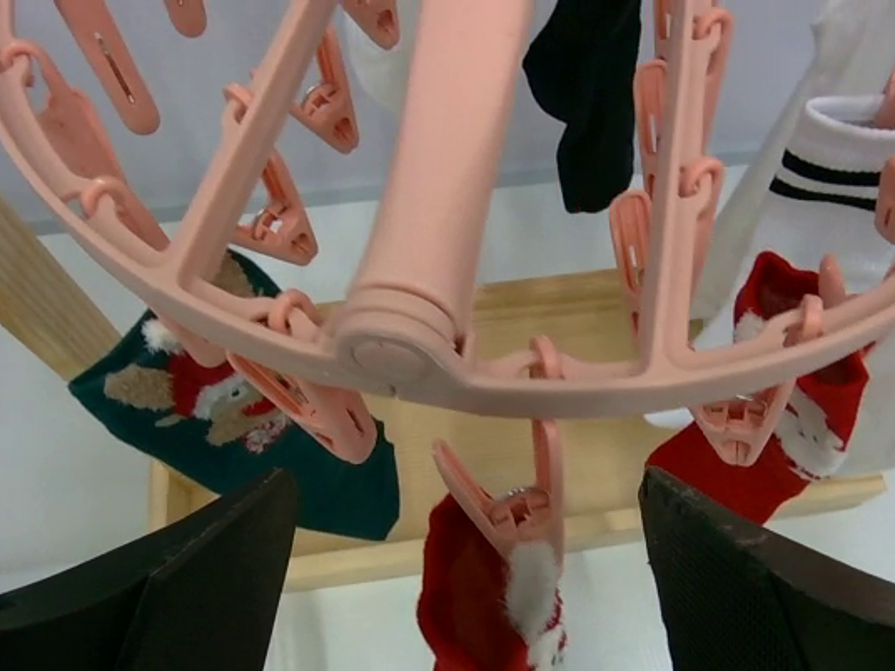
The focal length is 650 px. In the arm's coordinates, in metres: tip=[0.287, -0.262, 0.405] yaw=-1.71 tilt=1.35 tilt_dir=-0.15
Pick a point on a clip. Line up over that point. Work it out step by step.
Clip: pixel (324, 112)
Where the gripper would land: (450, 665)
Offset right in the picture: about -0.052 m
Offset up in the picture: about 0.159 m
Picture right, in the arm's axes = (cos(yaw), sin(yaw)) = (cos(-1.71), sin(-1.71)) = (-0.139, -0.990)
Picture up, in the arm's axes = (-sin(yaw), cos(yaw)) = (0.990, -0.139)
Move = offset right * picture right + offset up * picture up = -0.052 * (-0.139, -0.990) + 0.159 * (0.990, -0.139) = (0.165, 0.029) m
New position = tip + move = (0.287, -0.262) + (0.165, 0.029) = (0.452, -0.233) m
Distance to move = sqrt(0.165^2 + 0.029^2) = 0.168 m
Lined up to begin with (within 0.02 m)? 0.168 >= 0.02, so no
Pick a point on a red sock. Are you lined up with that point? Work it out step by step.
Red sock: pixel (803, 451)
Where the gripper would land: (450, 665)
Offset right in the picture: about 0.132 m
Offset up in the picture: about 0.046 m
Picture right, in the arm's axes = (cos(yaw), sin(yaw)) = (cos(-1.71), sin(-1.71)) = (-0.139, -0.990)
Picture up, in the arm's axes = (-sin(yaw), cos(yaw)) = (0.990, -0.139)
Move = offset right * picture right + offset up * picture up = 0.132 * (-0.139, -0.990) + 0.046 * (0.990, -0.139) = (0.027, -0.137) m
New position = tip + move = (0.287, -0.262) + (0.027, -0.137) = (0.314, -0.399) m
Distance to move = sqrt(0.027^2 + (-0.137)^2) = 0.140 m
Lined up (within 0.02 m)? 0.140 >= 0.02, so no
